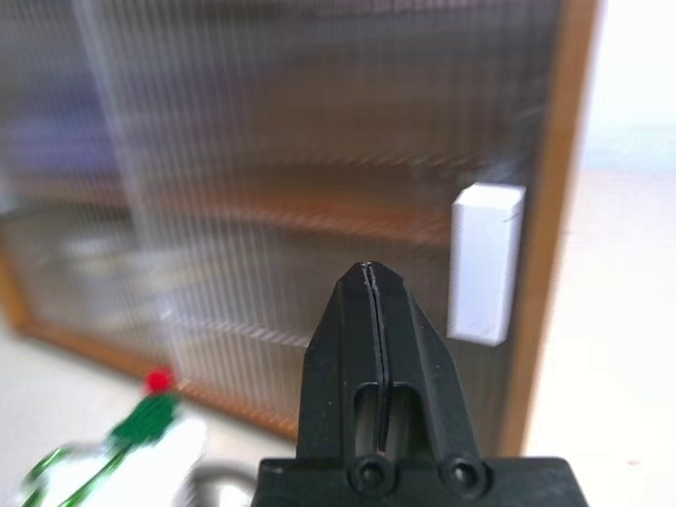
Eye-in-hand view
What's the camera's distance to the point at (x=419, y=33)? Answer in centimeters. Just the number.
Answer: 14.7
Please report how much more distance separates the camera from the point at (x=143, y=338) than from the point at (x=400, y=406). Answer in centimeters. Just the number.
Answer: 22.5
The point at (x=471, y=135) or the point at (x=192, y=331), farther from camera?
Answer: point at (x=192, y=331)
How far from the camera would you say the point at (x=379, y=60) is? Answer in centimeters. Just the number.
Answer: 15.7
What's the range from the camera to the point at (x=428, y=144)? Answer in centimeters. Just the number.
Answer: 16.0
